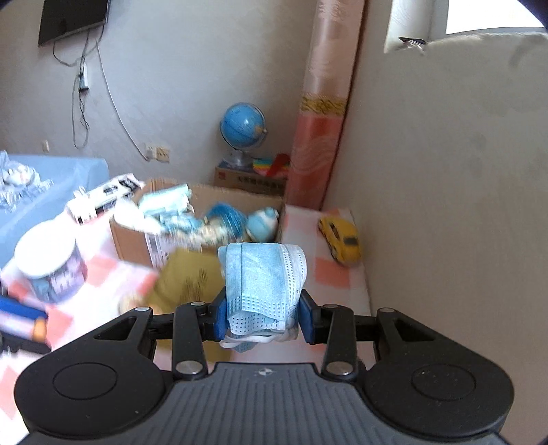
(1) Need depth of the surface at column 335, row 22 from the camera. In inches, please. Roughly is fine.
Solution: roughly 22 in
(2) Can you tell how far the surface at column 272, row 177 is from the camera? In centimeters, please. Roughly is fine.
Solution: roughly 106 cm
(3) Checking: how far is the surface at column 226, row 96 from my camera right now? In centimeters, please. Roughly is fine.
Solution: roughly 112 cm
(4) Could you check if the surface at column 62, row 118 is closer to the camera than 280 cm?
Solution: yep
